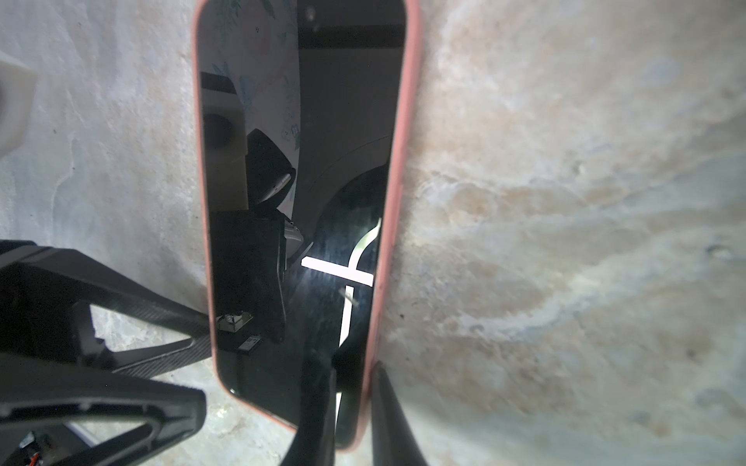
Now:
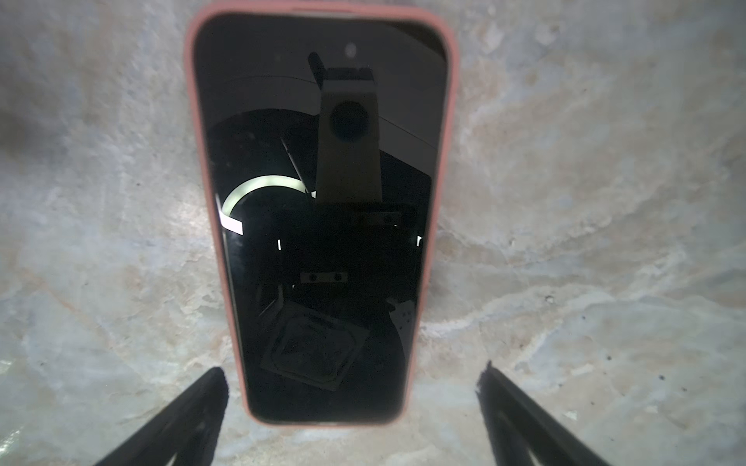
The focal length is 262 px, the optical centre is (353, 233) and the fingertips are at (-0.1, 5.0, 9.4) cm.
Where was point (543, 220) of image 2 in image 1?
[628, 115]
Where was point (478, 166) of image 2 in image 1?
[475, 82]
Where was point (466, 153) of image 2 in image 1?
[452, 75]
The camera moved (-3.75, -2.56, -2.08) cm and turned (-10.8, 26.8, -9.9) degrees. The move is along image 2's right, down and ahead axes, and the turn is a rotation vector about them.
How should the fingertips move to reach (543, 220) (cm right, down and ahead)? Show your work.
Same point in image 1: (628, 115)
Lens distortion: small
Without the rotation = (628, 115) rotated by (10.8, -26.8, 9.9) degrees = (471, 126)
Parallax in y = 126 - 220 = -94 px
Pixels from centre = 126 - 233 = -107 px
Depth = (focal length · move down - pixels from centre · move ahead) / parallax = (262 · (-2.56) - (-107) · (-2.08)) / (-94) = (-670.72 - 222.56) / (-94) = -893.28 / (-94) = 9.5 cm
Right of the camera = (x - centre x) · depth / focal length = (543 - 353) · 9.5 / 262 = 6.9 cm
Down from the camera = (y - centre y) · depth / focal length = (220 - 233) · 9.5 / 262 = -0.5 cm
Offset = (right, down, depth) - fingertips = (6.9, -0.5, 9.5) - (-0.1, 5.0, 9.4) = (7.0, -5.5, 0.1) cm
Between the fingers? no
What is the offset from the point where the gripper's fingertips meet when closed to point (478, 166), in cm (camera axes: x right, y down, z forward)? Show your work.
Same point in image 1: (475, 82)
Lens distortion: small
Without the rotation = (475, 82) rotated by (10.8, -26.8, 9.9) degrees = (379, 46)
Parallax in y = 46 - 166 = -120 px
Pixels from centre = 46 - 233 = -187 px
Depth = (focal length · move down - pixels from centre · move ahead) / parallax = (262 · (-2.56) - (-187) · (-2.08)) / (-120) = (-670.72 - 388.96) / (-120) = -1059.68 / (-120) = 8.8 cm
Right of the camera ≈ 4.2 cm
Down from the camera ≈ -2.1 cm
Offset = (right, down, depth) - fingertips = (4.2, -2.1, 8.8) - (-0.1, 5.0, 9.4) = (4.3, -7.1, -0.6) cm
Between the fingers? no
